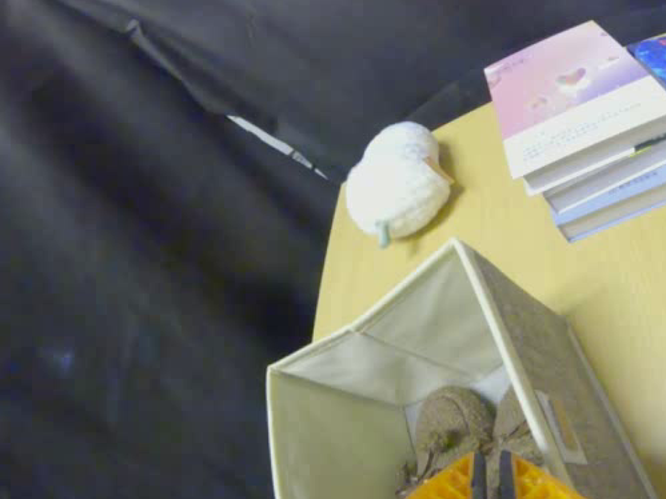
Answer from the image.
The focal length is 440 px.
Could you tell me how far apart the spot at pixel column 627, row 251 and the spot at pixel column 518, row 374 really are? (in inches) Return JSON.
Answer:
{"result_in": 10.1}
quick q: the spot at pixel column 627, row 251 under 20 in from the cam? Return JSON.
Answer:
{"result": true}
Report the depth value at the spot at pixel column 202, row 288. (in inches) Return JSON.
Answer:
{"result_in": 27.5}
